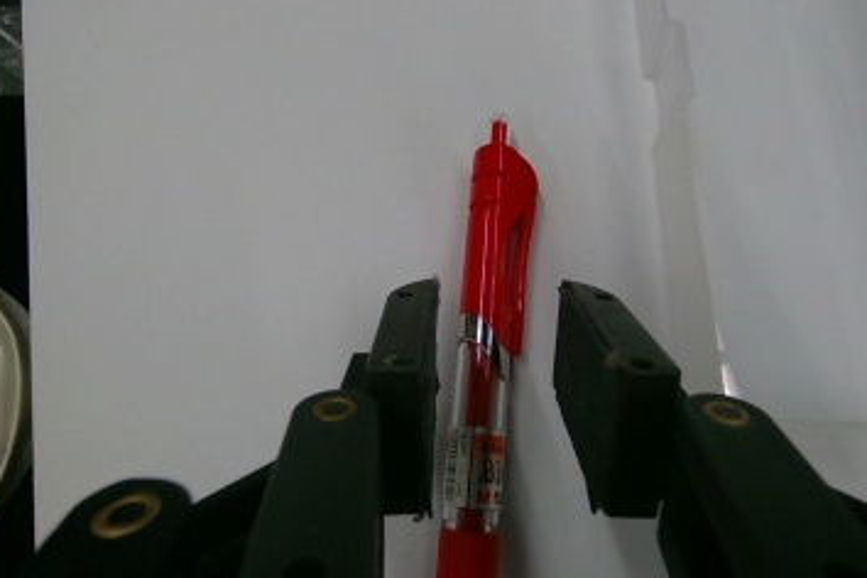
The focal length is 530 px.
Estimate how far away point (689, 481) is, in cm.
6.4
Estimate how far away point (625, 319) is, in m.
0.083
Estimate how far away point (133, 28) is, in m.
0.160
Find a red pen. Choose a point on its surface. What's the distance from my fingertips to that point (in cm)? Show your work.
Where the fingertips would meet: pixel (487, 315), depth ≈ 11.2 cm
Red pen: pixel (505, 192), depth ≈ 12.6 cm
Forward = object depth − fingertip depth = 12.6 − 11.2 = 1.4 cm
Right of the fingertips ≈ 0.6 cm
Down from the fingertips ≈ -2.8 cm
Distance = √(forward² + right² + down²) = √(1.4² + 0.6² + (-2.8)²) = 3.2 cm
